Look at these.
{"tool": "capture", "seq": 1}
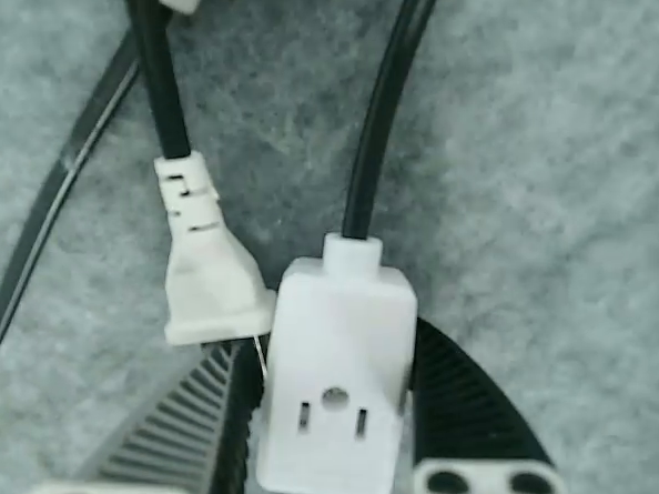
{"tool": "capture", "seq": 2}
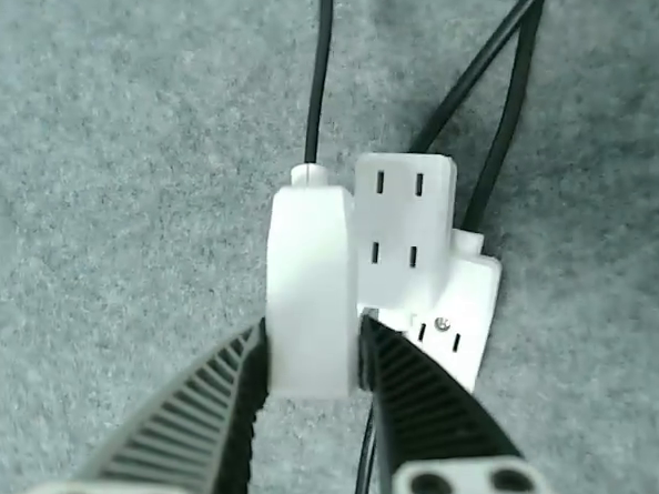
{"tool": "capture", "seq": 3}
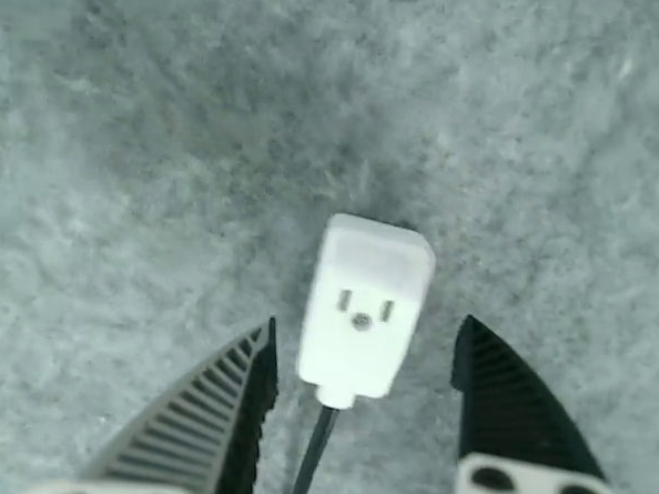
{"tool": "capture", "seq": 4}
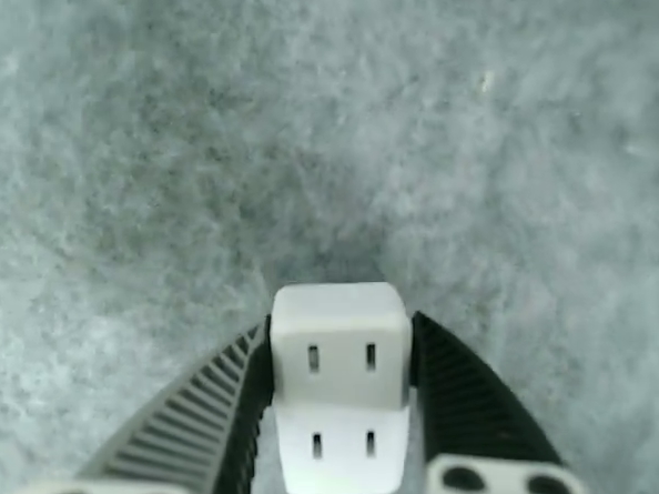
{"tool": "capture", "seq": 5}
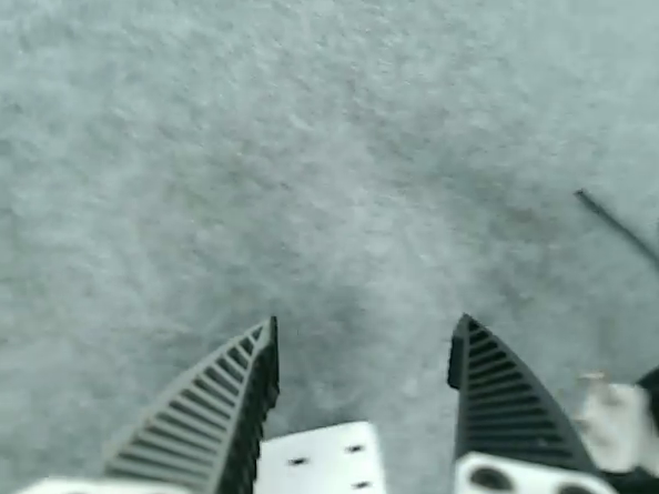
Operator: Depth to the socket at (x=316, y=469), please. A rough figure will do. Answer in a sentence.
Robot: The camera sees the socket at (x=316, y=469) at a depth of 17 centimeters.
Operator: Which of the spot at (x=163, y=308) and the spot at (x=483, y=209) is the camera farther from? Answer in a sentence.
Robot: Checking the spot at (x=163, y=308) against the spot at (x=483, y=209), the farther from the camera turns out to be the spot at (x=483, y=209).
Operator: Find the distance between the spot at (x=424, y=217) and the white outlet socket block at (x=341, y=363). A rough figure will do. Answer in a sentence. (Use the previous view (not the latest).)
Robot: The estimated distance from the white outlet socket block at (x=341, y=363) to the spot at (x=424, y=217) is 4 centimeters.
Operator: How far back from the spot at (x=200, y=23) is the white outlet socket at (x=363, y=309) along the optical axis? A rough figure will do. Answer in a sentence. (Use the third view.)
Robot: Subtracting the depth of the spot at (x=200, y=23) from that of the white outlet socket at (x=363, y=309) gives 2 centimeters.
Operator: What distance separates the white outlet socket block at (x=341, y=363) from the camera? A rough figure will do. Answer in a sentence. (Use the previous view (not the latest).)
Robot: The estimated depth of the white outlet socket block at (x=341, y=363) from the camera is 11 centimeters.
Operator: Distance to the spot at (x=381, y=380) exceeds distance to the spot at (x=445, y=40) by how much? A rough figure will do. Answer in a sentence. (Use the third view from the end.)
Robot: Depth-wise, the spot at (x=381, y=380) exceeds the spot at (x=445, y=40) by 3 centimeters.
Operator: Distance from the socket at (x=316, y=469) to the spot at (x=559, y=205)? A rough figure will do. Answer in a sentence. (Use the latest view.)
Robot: Going straight from the spot at (x=559, y=205) to the socket at (x=316, y=469) covers 15 centimeters.
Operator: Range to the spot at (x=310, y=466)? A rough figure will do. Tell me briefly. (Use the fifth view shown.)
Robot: The spot at (x=310, y=466) sits 17 centimeters from the camera.
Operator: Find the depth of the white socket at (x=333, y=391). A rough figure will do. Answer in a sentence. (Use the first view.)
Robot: Relative to the camera, the white socket at (x=333, y=391) sits at a depth of 11 centimeters.
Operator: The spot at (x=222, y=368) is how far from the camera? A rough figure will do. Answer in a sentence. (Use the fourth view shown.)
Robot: The spot at (x=222, y=368) lies at roughly 10 centimeters from the camera.
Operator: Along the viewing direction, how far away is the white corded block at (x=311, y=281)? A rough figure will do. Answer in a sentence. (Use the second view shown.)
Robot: The white corded block at (x=311, y=281) sits 13 centimeters from the camera.
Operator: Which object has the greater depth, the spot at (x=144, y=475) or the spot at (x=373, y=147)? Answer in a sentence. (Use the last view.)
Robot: Of the spot at (x=144, y=475) and the spot at (x=373, y=147), the camera is farther from the spot at (x=373, y=147).
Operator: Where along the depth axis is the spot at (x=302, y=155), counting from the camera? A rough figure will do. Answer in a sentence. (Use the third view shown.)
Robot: From the lens, the spot at (x=302, y=155) is about 13 centimeters away.
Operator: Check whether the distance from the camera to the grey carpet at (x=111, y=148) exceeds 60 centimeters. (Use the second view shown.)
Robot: no
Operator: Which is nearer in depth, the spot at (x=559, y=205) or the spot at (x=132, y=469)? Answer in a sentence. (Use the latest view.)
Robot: Of the spot at (x=559, y=205) and the spot at (x=132, y=469), nearest the camera position is the spot at (x=132, y=469).
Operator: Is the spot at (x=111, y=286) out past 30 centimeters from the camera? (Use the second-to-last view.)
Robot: no
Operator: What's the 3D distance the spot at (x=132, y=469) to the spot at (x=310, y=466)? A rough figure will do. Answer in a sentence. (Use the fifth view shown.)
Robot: The distance of the spot at (x=132, y=469) from the spot at (x=310, y=466) is about 10 centimeters.
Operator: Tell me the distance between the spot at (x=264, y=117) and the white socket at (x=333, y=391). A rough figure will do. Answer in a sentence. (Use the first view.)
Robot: distance from the spot at (x=264, y=117) to the white socket at (x=333, y=391) is roughly 7 centimeters
